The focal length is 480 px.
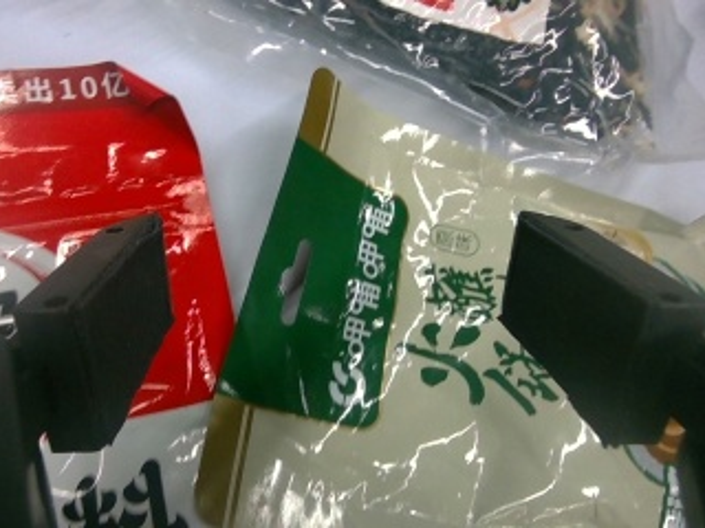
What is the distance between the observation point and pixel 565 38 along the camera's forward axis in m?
0.184

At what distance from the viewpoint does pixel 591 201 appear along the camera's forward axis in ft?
0.592

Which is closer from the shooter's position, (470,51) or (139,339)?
(139,339)

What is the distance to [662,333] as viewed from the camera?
0.076 meters

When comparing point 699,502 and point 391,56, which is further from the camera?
point 391,56

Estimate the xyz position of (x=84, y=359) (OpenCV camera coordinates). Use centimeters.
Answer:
(-4.1, 1.5, 7.0)

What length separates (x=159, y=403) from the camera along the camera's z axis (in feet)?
0.383

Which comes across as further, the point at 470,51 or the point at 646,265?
the point at 470,51

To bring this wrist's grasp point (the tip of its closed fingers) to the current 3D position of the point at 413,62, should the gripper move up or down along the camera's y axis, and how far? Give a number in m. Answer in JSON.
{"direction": "up", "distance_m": 0.067}

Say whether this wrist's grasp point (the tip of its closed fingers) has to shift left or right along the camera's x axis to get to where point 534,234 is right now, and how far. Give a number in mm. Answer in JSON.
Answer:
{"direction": "right", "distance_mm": 42}

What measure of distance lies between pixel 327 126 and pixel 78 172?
2.84 inches

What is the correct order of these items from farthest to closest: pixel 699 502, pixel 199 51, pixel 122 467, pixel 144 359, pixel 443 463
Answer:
1. pixel 199 51
2. pixel 443 463
3. pixel 122 467
4. pixel 144 359
5. pixel 699 502

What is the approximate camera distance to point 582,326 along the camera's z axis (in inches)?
3.48

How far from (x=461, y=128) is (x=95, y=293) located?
0.477ft

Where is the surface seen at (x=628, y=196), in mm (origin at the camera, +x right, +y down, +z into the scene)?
(111, -27, 204)

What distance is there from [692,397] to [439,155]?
0.402 ft

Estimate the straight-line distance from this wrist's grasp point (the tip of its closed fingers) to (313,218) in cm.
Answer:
3.2

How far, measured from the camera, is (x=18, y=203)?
0.119 meters

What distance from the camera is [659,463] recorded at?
0.526 ft

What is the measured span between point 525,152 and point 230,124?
108 mm

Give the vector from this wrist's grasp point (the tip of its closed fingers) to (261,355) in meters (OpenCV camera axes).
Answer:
(-0.019, 0.029, 0.020)

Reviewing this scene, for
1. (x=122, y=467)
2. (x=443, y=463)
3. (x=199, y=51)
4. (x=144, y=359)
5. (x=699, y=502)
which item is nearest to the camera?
(x=699, y=502)

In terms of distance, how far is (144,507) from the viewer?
0.355ft

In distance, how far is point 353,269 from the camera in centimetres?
14.7

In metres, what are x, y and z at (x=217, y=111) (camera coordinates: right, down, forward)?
(-0.046, -0.052, 0.160)

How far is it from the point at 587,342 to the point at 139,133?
0.407 ft

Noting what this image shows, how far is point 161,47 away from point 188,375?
115 mm
